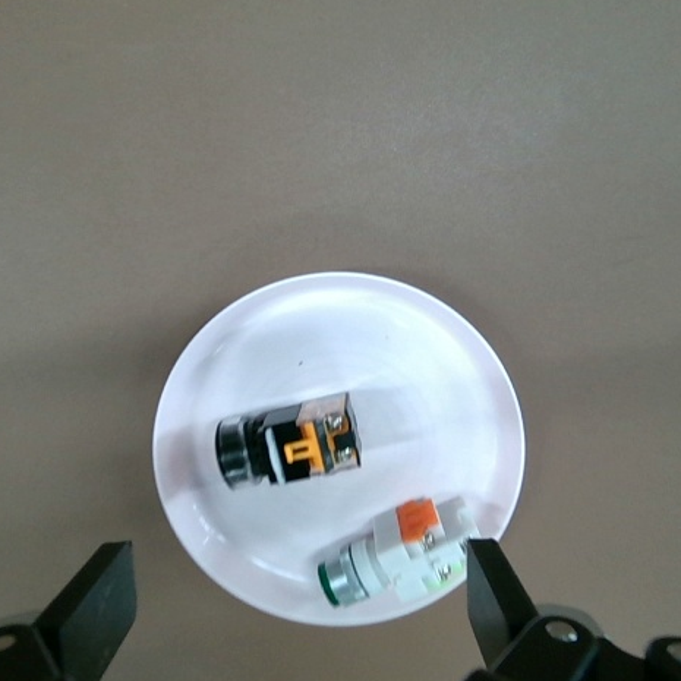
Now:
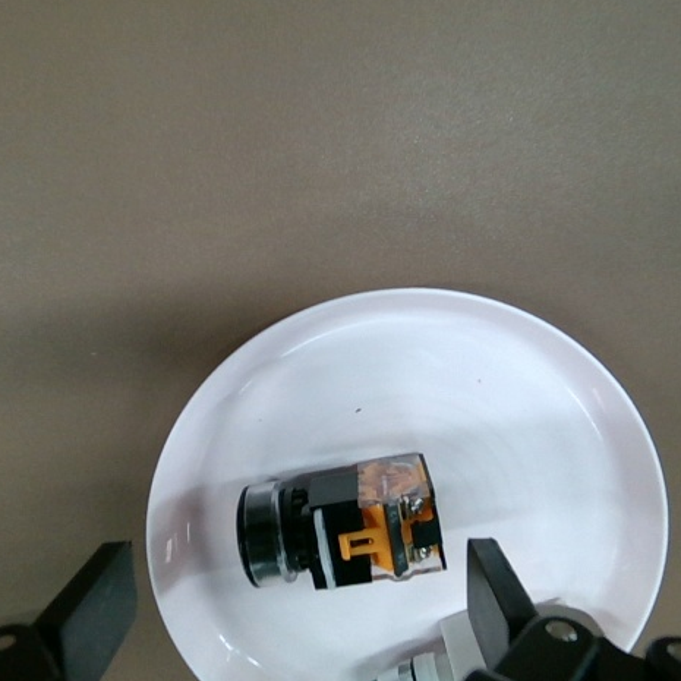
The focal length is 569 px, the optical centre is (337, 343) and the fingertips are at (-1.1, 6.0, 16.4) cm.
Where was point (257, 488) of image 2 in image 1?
[228, 421]
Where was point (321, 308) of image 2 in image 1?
[266, 288]
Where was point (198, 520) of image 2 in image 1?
[189, 449]
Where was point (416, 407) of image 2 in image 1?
[343, 359]
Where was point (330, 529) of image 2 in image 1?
[278, 442]
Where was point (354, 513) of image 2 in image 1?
[293, 430]
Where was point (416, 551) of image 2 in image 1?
[339, 454]
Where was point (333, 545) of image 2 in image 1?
[281, 453]
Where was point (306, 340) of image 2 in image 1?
[261, 312]
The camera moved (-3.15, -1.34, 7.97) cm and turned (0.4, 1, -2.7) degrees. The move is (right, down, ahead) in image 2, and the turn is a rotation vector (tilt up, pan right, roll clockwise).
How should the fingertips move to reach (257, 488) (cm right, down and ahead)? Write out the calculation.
Same point in image 1: (228, 421)
Lens distortion: small
Without the rotation = (228, 421) rotated by (-0.4, -1, 2.7) degrees = (214, 420)
Parallax in y = 420 - 488 = -68 px
Pixels from centre = 420 - 343 = 77 px
Depth = (focal length · move down - pixels from centre · move ahead) / parallax = (569 · (-1.34) - 77 · 7.97) / (-68) = (-762.46 - 613.69) / (-68) = -1376.15 / (-68) = 20.2 cm
Right of the camera = (x - centre x) · depth / focal length = (257 - 337) · 20.2 / 569 = -2.8 cm
Down from the camera = (y - centre y) · depth / focal length = (488 - 343) · 20.2 / 569 = 5.1 cm
From the fingertips = (right, down, depth) - fingertips = (-2.8, 5.1, 20.2) - (-1.1, 6.0, 16.4) = (-1.7, -0.9, 3.8) cm
If I closed now, would that point be between the fingertips? no
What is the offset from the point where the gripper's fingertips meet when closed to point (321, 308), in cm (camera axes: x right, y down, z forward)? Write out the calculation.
Same point in image 1: (266, 288)
Lens distortion: small
Without the rotation = (266, 288) rotated by (-0.4, -1, 2.7) degrees = (259, 288)
Parallax in x = 259 - 321 = -62 px
Pixels from centre = 259 - 337 = -78 px
Depth = (focal length · move right - pixels from centre · move ahead) / parallax = (569 · (-3.15) - (-78) · 7.97) / (-62) = (-1792.35 - (-621.66)) / (-62) = -1170.69 / (-62) = 18.9 cm
Right of the camera = (x - centre x) · depth / focal length = (321 - 337) · 18.9 / 569 = -0.5 cm
Down from the camera = (y - centre y) · depth / focal length = (308 - 343) · 18.9 / 569 = -1.2 cm
From the fingertips = (right, down, depth) - fingertips = (-0.5, -1.2, 18.9) - (-1.1, 6.0, 16.4) = (0.6, -7.2, 2.5) cm
If I closed now, would that point be between the fingertips? no
